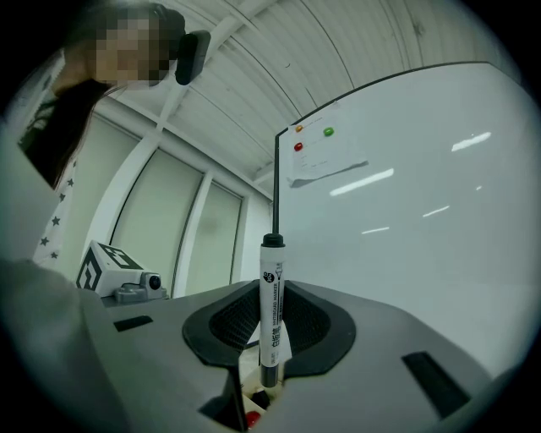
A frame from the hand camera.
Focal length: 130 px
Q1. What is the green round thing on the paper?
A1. It looks like a magnet holding the paper up.

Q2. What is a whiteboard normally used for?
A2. Writing and drawing erasable notes

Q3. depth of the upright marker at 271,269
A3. 0.08 metres

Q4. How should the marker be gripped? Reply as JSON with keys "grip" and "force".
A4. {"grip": "around the middle of the barrel", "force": "gentle but firm"}

